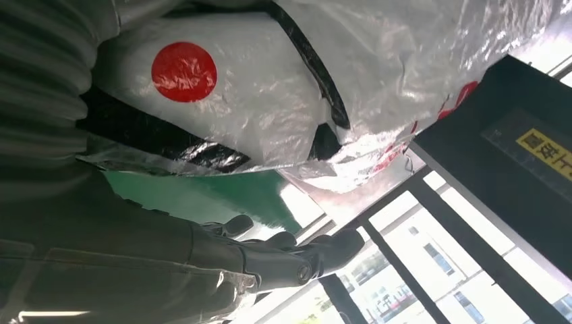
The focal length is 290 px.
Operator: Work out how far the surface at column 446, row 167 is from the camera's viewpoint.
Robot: 32.1 centimeters
